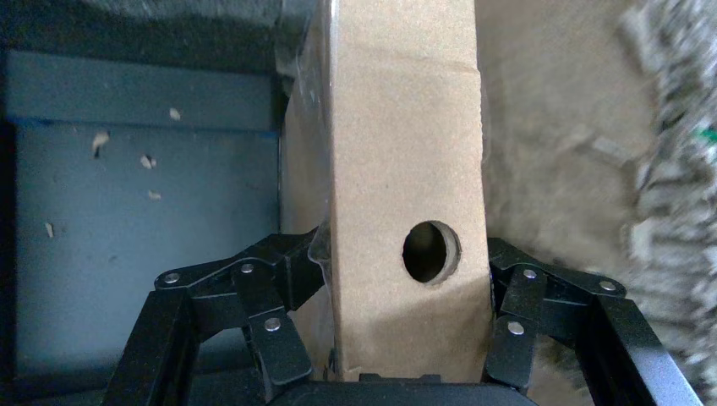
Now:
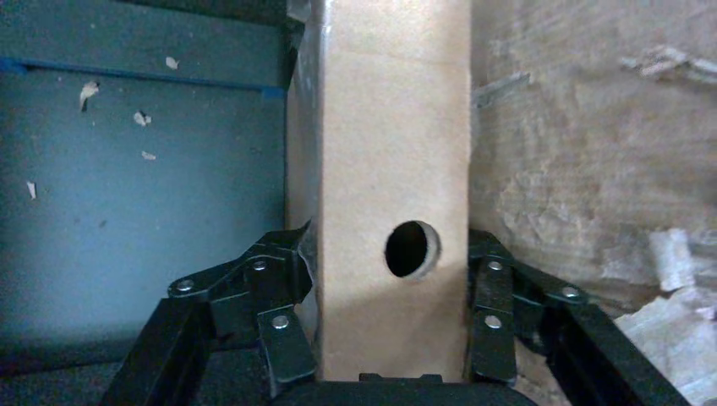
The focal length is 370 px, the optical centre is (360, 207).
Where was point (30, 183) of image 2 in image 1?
[48, 224]
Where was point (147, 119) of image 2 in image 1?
[153, 162]
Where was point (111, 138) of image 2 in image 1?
[120, 181]
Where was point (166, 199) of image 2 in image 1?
[170, 234]
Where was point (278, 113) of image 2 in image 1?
[271, 152]
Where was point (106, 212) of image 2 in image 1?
[115, 248]
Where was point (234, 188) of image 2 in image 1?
[232, 222]
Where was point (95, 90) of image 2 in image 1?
[106, 138]
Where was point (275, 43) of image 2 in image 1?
[267, 91]
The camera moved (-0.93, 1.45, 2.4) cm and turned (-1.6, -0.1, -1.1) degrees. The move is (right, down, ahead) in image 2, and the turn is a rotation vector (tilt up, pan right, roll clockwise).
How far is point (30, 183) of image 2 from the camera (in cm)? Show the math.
Match in image 1: (48, 224)
Lens distortion: small
Without the rotation = (48, 224) rotated by (1.6, 0.1, 1.1) degrees = (49, 208)
Parallax in y = 208 - 183 = 25 px
Pixels from centre = 208 - 207 = 1 px
Depth = (focal length · move down - pixels from centre · move ahead) / parallax = (370 · 1.45 - 1 · 2.4) / 25 = (536.5 - 2.4) / 25 = 534.1 / 25 = 21.4 cm
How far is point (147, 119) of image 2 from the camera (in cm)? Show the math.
Match in image 1: (153, 162)
Lens distortion: small
Without the rotation = (153, 162) rotated by (1.6, 0.1, 1.1) degrees = (154, 148)
Parallax in y = 148 - 119 = 29 px
Pixels from centre = 148 - 207 = -59 px
Depth = (focal length · move down - pixels from centre · move ahead) / parallax = (370 · 1.45 - (-59) · 2.4) / 29 = (536.5 - (-141.6)) / 29 = 678.1 / 29 = 23.4 cm
